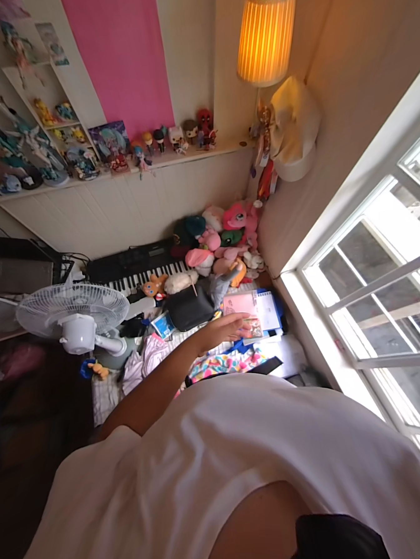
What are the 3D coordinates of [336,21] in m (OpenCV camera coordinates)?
(0.335, -0.686, 0.530)

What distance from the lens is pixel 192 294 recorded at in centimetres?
128.4

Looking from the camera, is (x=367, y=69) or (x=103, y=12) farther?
(x=103, y=12)

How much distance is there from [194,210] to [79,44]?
0.807m

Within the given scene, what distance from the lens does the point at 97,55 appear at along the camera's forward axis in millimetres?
657

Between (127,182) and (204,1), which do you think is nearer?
(204,1)

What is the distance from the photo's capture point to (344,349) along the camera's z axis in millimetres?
1024

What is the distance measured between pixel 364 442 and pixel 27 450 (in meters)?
2.074

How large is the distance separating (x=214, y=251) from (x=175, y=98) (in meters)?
0.744

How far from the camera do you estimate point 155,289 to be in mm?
1287

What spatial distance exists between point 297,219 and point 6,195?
125.6 centimetres

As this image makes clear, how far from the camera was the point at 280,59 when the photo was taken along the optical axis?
52.9 cm

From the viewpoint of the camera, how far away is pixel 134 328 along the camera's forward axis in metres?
1.231

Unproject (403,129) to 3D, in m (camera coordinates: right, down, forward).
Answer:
(0.510, -0.395, 0.524)

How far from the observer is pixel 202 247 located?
4.125 feet

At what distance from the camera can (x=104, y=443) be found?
0.289m

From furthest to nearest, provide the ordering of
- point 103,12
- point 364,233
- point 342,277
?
point 342,277
point 364,233
point 103,12

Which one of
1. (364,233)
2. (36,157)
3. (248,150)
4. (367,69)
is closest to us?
(367,69)

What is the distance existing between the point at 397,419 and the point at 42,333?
169.0cm

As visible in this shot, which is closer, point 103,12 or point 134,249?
point 103,12

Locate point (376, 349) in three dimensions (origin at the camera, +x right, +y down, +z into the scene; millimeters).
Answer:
(1496, 627, 1788)

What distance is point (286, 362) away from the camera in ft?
3.862

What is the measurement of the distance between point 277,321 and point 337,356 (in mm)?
338
